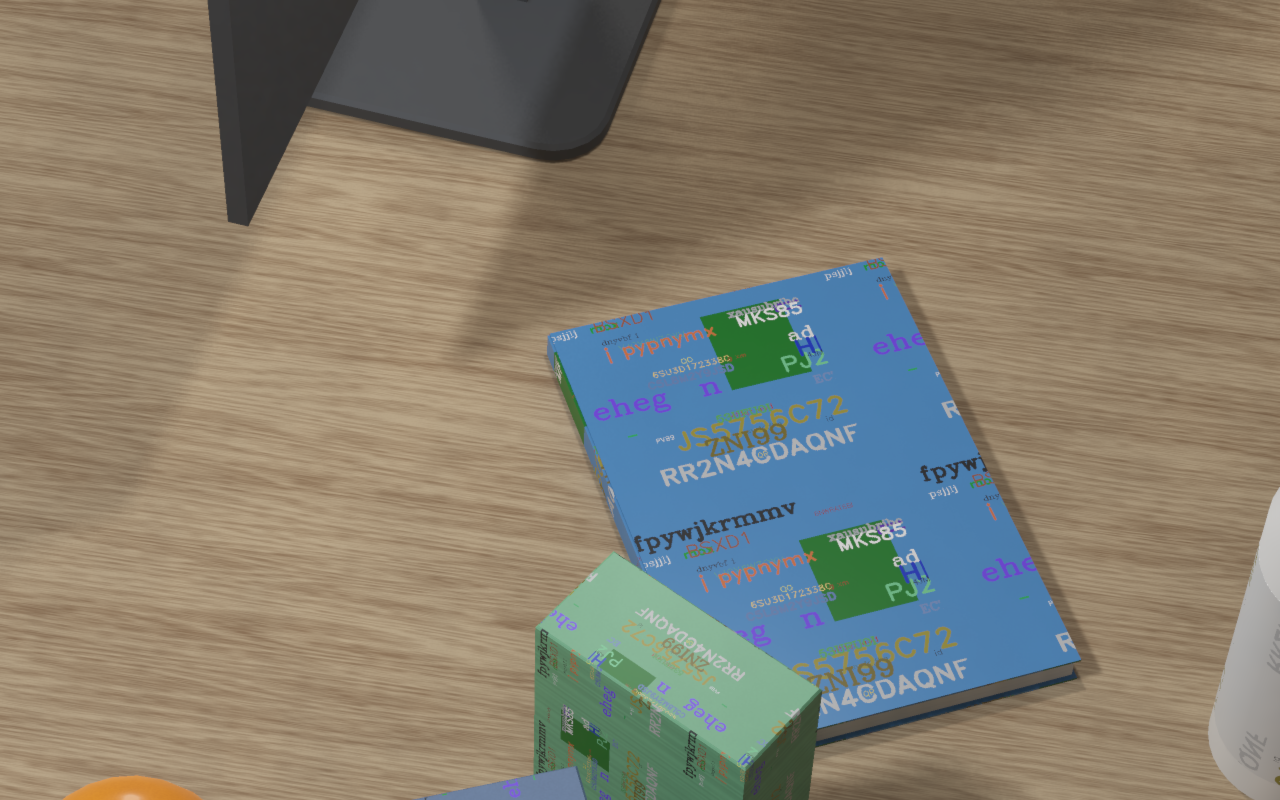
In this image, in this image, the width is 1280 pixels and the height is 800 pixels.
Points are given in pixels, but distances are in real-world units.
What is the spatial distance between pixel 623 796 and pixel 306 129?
1.468 feet

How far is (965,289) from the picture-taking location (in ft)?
4.725

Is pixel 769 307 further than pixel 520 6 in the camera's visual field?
No

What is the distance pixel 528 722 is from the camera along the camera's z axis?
1.296 m

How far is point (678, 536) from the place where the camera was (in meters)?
1.337

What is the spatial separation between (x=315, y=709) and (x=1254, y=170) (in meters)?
0.484

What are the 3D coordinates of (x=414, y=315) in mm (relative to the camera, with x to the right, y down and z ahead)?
(-93, -35, 1422)

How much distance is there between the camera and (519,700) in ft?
4.272

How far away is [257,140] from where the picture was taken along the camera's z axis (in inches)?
49.48

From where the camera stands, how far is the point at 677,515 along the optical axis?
1.344 m

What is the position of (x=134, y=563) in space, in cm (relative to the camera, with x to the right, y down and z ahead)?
(-19.6, 6.4, 133.7)

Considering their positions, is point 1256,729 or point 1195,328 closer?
point 1256,729

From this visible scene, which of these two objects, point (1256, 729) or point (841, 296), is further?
point (841, 296)

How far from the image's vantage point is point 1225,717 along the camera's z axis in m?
1.274

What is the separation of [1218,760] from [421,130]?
0.444 meters

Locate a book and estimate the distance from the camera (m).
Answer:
(816,494), 1.352 m

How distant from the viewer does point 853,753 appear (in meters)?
1.291

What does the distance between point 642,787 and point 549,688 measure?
0.045 meters
